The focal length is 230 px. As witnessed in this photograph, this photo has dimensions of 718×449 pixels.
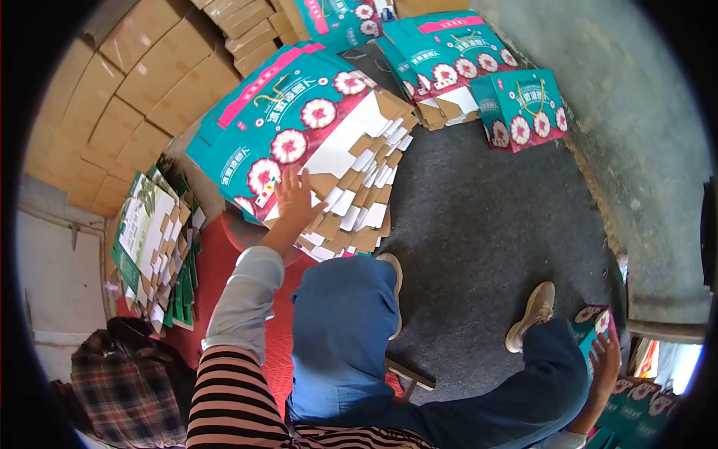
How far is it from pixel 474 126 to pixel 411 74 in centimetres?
30.0

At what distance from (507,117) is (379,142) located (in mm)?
407

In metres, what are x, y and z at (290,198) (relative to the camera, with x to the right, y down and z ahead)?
(-0.155, -0.072, 0.437)

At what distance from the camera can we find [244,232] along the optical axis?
67.5 cm

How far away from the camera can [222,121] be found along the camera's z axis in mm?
478

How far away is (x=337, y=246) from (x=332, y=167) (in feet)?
0.663

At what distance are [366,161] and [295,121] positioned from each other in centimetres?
21.1

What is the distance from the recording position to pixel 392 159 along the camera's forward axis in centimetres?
63.3

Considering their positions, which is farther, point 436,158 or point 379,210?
point 436,158

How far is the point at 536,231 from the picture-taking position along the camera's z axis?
62.7 cm

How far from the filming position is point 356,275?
0.242 meters

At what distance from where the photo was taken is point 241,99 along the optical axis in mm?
486

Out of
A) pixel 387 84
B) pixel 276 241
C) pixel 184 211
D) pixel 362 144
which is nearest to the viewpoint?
pixel 276 241

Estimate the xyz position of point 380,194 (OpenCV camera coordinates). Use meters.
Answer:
(0.035, -0.112, 0.636)

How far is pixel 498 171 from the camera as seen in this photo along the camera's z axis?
27.28 inches

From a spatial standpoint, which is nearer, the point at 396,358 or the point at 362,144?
the point at 362,144

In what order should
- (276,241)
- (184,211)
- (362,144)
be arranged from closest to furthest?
(276,241) < (362,144) < (184,211)

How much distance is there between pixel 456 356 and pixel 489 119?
76.5 centimetres

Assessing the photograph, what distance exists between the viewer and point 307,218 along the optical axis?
0.449 m

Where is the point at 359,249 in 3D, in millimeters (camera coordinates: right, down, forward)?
(-22, 40, 632)

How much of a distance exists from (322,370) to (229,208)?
2.595 feet

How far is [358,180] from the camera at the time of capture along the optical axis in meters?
0.578

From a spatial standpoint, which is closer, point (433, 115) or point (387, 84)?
point (433, 115)
